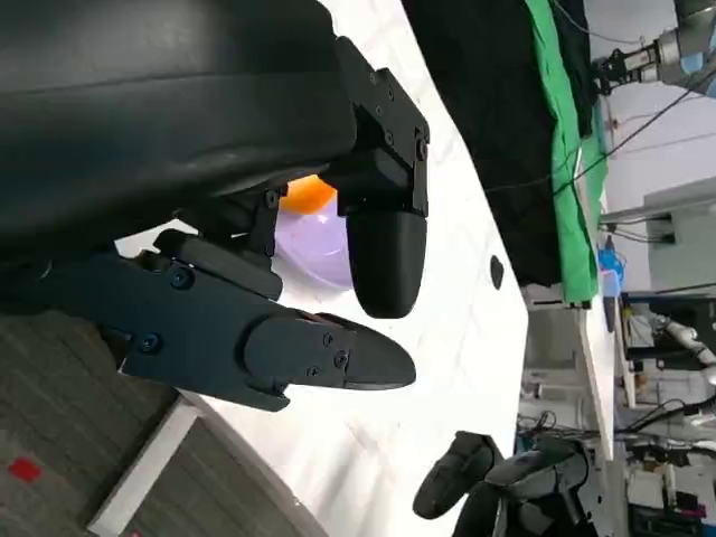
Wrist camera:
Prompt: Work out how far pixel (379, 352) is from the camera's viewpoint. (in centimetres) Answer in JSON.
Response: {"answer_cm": 11.7}

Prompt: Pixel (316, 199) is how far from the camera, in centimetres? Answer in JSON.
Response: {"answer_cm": 32.5}

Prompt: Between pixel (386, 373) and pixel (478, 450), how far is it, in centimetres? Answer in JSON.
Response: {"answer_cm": 18.0}

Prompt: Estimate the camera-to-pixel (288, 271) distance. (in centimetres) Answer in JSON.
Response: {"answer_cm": 32.5}

